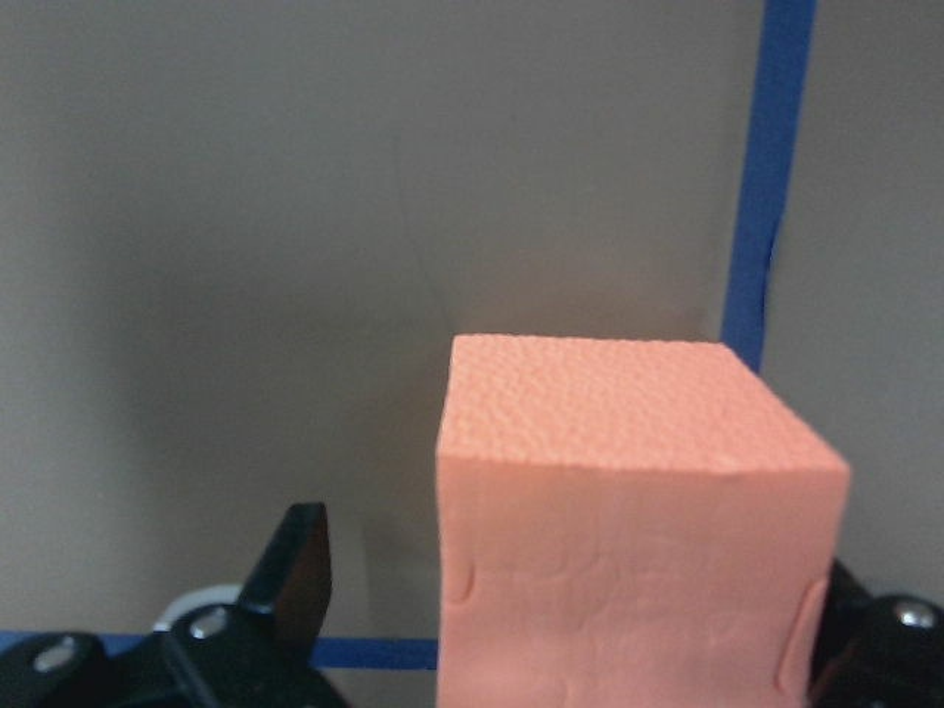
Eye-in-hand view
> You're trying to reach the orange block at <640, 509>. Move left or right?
That's right.
